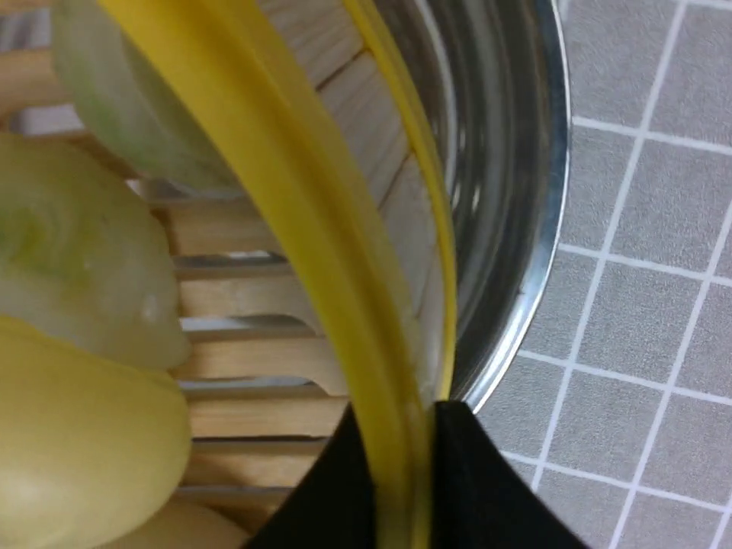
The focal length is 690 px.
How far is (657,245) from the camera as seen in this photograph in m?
0.258

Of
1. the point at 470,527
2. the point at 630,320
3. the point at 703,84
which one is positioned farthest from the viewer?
the point at 630,320

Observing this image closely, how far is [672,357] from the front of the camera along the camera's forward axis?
0.269 metres

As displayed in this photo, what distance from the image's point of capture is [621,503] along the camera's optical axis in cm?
28.3

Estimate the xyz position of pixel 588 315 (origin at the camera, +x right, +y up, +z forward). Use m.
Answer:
(0.088, -0.016, 0.271)

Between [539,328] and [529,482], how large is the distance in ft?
0.231

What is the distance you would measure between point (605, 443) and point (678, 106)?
0.444ft

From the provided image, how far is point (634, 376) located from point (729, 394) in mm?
37

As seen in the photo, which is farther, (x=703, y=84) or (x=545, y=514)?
(x=703, y=84)

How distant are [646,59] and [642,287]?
84mm

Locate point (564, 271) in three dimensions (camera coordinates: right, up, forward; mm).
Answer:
(78, 1, 268)

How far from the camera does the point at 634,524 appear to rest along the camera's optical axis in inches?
11.17

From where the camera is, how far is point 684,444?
272 millimetres

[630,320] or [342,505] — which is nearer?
[342,505]

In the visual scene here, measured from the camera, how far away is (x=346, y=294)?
2.96 inches

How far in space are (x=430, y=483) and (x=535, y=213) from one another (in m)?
0.122

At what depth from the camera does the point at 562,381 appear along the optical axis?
0.921 ft

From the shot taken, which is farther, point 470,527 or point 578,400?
point 578,400

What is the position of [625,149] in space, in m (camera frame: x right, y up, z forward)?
(0.096, 0.046, 0.251)

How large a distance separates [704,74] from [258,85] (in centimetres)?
22.2

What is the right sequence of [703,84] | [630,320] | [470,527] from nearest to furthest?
1. [470,527]
2. [703,84]
3. [630,320]

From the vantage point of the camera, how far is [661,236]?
25.7 cm

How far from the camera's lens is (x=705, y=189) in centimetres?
25.0
